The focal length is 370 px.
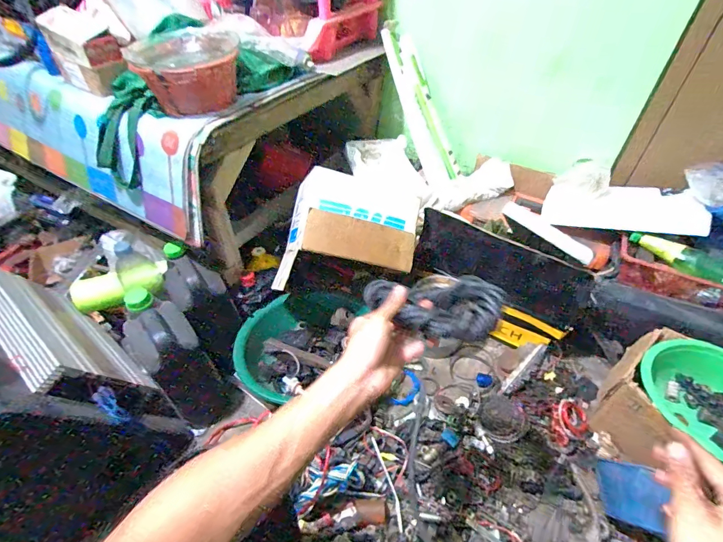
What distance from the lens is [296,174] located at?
3.236 feet

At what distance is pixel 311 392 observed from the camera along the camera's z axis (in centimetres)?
37.8

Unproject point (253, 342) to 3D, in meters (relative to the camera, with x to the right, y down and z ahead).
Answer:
(-0.271, 0.179, 0.924)

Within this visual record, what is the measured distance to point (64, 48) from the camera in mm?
751

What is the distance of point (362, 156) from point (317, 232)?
43.7 cm

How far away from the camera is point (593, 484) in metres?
0.775

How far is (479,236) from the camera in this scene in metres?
0.928

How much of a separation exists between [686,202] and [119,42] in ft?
4.235

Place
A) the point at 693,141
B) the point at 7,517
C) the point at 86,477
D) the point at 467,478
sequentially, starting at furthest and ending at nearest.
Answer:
the point at 693,141, the point at 467,478, the point at 86,477, the point at 7,517

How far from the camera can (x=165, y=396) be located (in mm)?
767

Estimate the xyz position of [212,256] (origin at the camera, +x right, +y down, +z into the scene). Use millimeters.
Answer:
(-341, -33, 844)

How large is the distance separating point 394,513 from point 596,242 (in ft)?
2.634

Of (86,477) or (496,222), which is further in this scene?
(496,222)

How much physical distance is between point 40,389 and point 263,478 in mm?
496

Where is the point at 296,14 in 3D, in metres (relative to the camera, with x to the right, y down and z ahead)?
(-0.165, -0.650, 0.936)

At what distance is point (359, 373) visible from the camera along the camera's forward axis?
389 millimetres

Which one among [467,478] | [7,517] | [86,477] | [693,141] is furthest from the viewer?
[693,141]

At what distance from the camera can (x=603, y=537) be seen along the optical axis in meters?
0.716

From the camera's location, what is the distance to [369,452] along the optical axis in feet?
2.639

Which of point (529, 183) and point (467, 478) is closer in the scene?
point (467, 478)

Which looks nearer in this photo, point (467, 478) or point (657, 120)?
point (467, 478)

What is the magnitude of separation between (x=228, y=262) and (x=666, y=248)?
103.1 cm

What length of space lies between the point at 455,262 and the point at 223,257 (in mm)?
570
